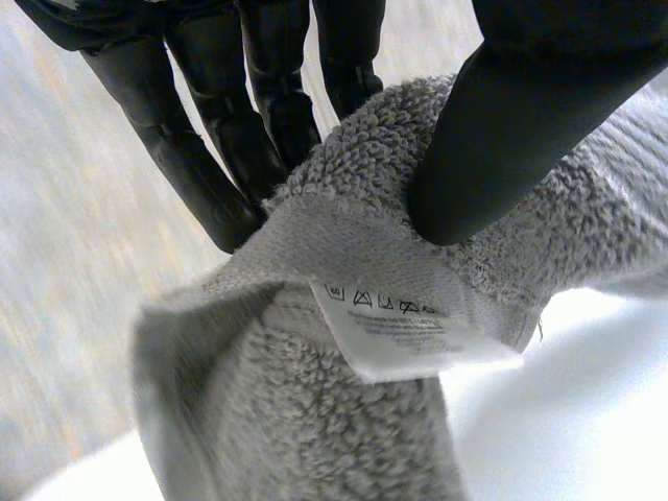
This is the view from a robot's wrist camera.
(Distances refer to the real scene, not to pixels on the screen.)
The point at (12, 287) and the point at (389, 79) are 0.565m apart.
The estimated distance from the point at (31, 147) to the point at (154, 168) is 0.127m.
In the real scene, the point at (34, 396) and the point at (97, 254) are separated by 0.182m, point to point.
